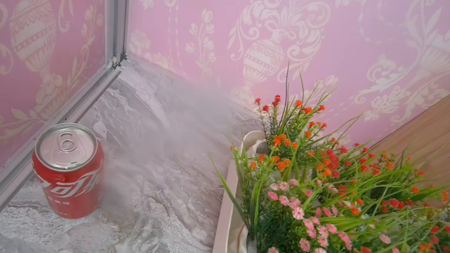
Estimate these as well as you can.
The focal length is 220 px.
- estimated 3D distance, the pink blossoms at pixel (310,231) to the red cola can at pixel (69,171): 230 mm
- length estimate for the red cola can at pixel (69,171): 113 mm
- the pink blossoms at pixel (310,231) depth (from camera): 198 mm
